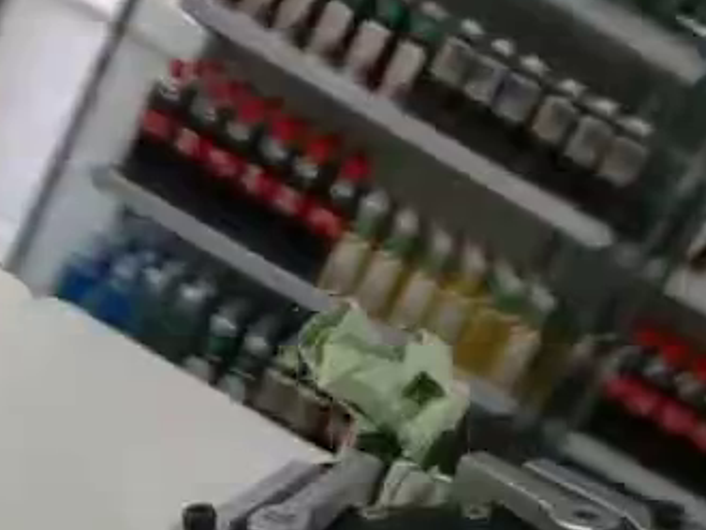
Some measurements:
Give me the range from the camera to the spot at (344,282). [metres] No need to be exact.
roughly 1.33 metres

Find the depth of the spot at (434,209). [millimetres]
roughly 1565 millimetres

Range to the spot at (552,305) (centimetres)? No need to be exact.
roughly 133 centimetres

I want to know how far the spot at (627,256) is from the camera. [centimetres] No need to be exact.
roughly 123 centimetres

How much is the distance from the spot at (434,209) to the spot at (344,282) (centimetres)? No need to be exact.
roughly 35 centimetres

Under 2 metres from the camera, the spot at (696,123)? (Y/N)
Y

